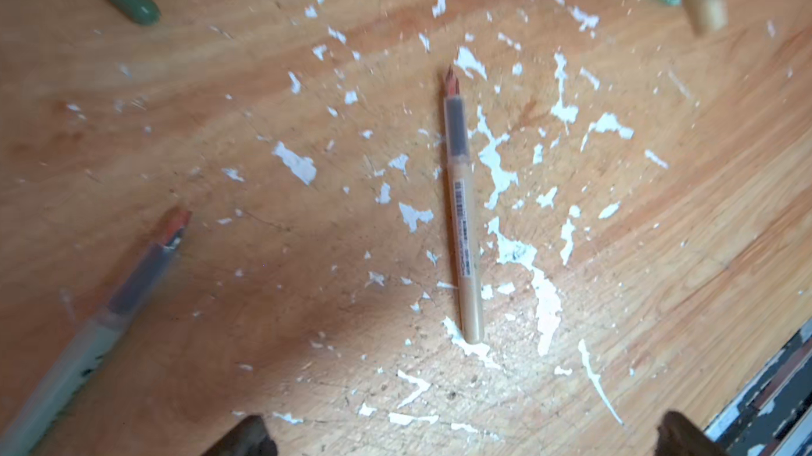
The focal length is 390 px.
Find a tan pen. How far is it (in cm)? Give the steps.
Pixel: (462, 189)
Edge pixels: (451, 69), (474, 343)
Size in the image = sqrt((474 - 451)**2 + (343 - 69)**2) = 275 px
True size ~ 12.4 cm
Depth = focal length * true size / size in the image = 390 * 12.4 / 275 = 17.6 cm
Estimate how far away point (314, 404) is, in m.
0.166
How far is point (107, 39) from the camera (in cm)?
15.1
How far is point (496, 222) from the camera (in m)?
0.200
